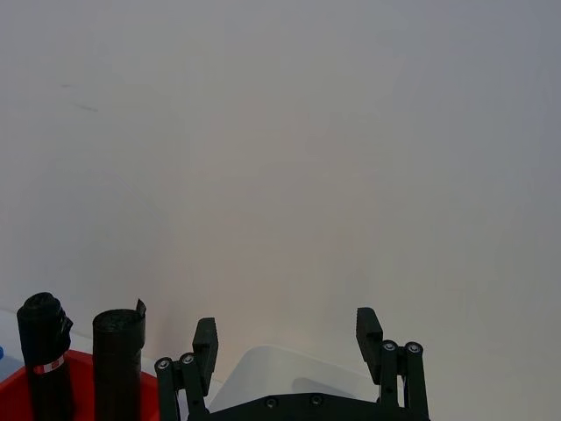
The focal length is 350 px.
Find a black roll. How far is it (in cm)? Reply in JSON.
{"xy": [117, 328], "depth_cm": 33.2}
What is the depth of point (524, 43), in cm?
28.1
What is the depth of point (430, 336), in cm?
37.9
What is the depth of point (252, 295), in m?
0.431
